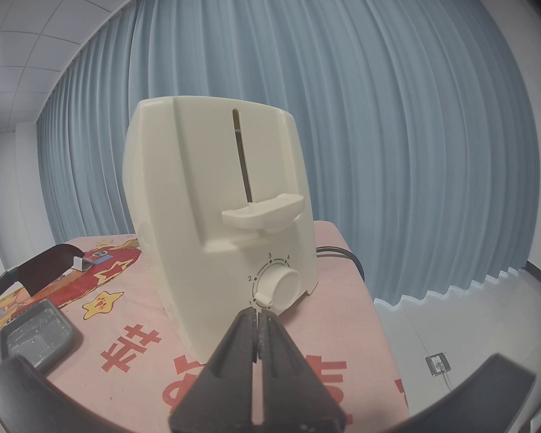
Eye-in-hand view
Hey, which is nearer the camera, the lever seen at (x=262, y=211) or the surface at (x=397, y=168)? lever seen at (x=262, y=211)
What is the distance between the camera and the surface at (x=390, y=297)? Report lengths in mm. 926
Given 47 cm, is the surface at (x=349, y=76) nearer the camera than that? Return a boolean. false
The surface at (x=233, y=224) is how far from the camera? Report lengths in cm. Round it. 9
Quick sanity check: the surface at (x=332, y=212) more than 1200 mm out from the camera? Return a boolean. false
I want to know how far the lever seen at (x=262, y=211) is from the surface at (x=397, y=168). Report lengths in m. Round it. 0.95
